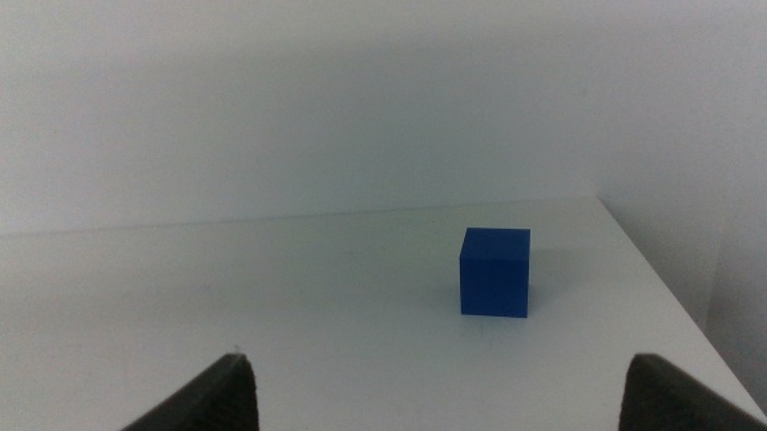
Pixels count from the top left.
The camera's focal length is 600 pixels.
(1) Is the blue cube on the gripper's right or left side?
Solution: right
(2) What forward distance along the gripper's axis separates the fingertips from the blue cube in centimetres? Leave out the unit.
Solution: 30.7
